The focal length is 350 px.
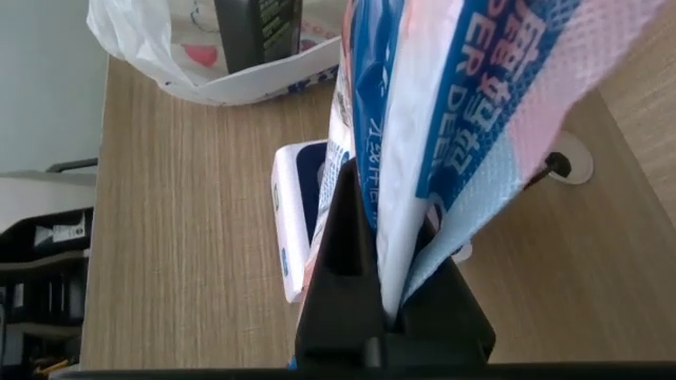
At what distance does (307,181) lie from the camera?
265mm

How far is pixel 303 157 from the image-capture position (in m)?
0.272
